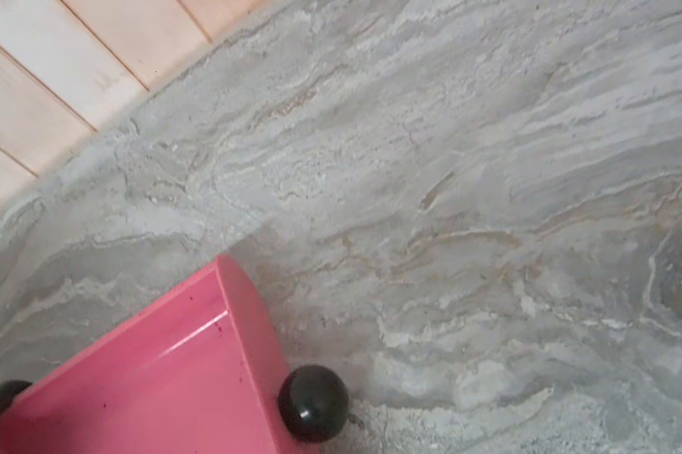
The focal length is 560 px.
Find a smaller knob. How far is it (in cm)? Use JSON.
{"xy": [315, 401], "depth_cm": 24.2}
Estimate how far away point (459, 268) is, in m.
0.268
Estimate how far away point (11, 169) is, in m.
0.550
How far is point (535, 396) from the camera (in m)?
0.227
